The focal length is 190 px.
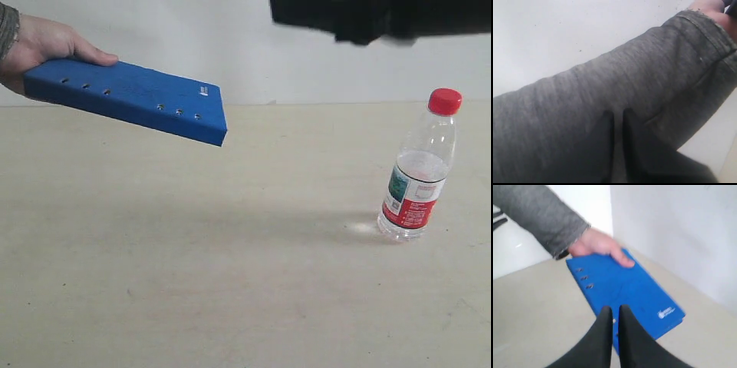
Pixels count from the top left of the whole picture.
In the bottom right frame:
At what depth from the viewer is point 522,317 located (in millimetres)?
658

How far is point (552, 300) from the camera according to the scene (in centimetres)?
72.4

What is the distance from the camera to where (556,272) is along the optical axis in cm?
88.5

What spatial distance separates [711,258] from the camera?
0.591 m

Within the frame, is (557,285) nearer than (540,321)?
No

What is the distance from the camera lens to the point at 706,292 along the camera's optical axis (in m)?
0.659

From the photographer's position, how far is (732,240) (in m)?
0.509

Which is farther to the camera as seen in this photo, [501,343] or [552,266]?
[552,266]

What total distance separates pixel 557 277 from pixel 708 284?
2.014ft

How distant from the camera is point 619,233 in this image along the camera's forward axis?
1026mm

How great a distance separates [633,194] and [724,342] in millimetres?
629

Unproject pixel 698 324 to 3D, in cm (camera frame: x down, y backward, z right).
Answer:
(17.7, -59.3, 26.4)

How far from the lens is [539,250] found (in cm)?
89.1

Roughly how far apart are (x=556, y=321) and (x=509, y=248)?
1.348ft

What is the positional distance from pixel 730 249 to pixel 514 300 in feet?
2.490

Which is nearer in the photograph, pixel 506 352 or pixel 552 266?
pixel 506 352

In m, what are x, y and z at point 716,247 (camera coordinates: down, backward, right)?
(-0.061, -0.560, 0.303)
